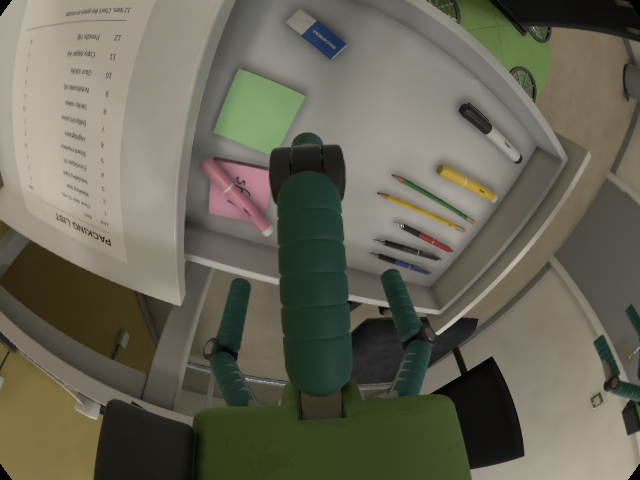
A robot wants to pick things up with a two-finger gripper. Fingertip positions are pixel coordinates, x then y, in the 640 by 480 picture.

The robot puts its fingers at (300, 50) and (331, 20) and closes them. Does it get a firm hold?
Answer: Yes

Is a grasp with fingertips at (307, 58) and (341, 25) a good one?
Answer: Yes

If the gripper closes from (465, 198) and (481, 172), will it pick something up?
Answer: Yes

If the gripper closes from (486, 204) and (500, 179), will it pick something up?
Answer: No

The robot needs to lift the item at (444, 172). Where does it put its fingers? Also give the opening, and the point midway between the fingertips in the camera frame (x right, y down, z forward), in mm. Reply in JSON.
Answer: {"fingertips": [[462, 193], [474, 172]], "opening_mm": 37, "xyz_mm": [208, -80, 278]}

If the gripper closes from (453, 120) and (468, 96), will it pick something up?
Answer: No

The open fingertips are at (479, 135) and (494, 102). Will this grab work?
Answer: No

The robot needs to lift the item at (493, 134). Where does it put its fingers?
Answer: [[485, 146], [498, 124]]

